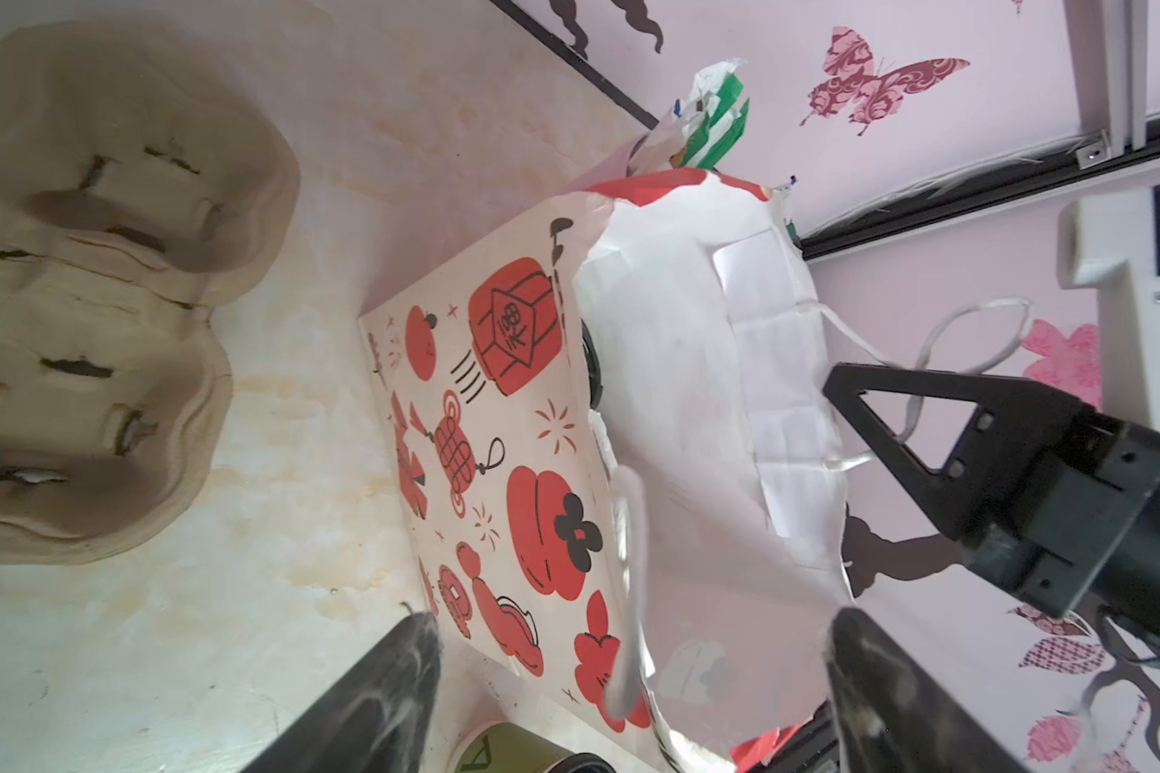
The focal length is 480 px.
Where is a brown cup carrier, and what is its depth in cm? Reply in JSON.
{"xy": [125, 176], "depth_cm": 24.2}
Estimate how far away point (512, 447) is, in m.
0.20
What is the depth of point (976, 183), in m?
0.74
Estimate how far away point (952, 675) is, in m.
0.67
